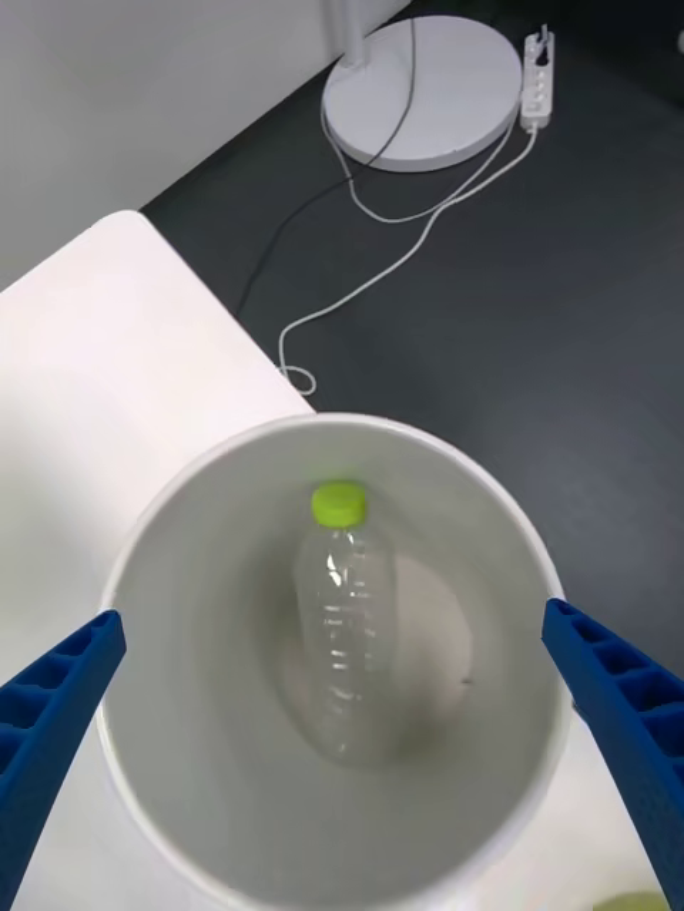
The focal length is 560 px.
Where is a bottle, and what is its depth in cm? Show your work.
Pixel: (342, 577)
Opposite edges: (301, 625), (395, 622)
Size in the image = √((395 - 301)² + (625 - 622)²) = 94 px
True size ≈ 5.8 cm
Distance from the camera = focal length × true size / size in the image = 560 × 5.8 / 94 = 34.6 cm
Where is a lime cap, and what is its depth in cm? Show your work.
Pixel: (338, 504)
Opposite edges: (311, 505), (365, 505)
Size in the image = 365 - 311 = 54 px
True size ≈ 3.1 cm
Distance from the camera = focal length × true size / size in the image = 560 × 3.1 / 54 = 32.1 cm
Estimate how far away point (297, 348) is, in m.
1.420
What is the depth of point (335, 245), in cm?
150.4
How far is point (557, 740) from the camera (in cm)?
20.9
